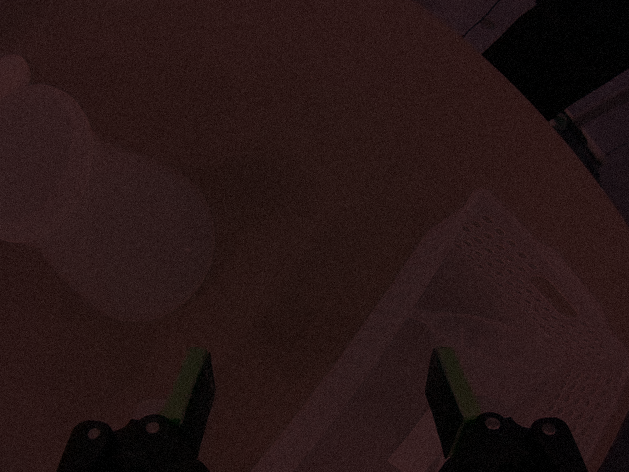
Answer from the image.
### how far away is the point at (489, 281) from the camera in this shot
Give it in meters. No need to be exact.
0.29 m.

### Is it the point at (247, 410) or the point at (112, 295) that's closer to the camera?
The point at (112, 295).

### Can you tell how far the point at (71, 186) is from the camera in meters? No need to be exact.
0.09 m.

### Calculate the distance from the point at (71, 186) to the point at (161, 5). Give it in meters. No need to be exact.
0.27 m.

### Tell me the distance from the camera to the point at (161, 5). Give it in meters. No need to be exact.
0.28 m.

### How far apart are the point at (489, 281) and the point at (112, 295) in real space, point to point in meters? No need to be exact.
0.26 m.

